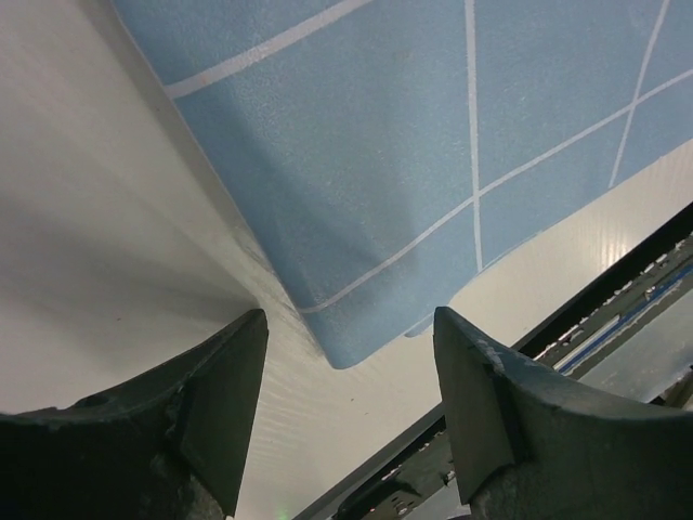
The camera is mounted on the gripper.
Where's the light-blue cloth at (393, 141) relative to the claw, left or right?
Right

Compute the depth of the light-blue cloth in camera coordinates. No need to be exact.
Roughly 13 cm

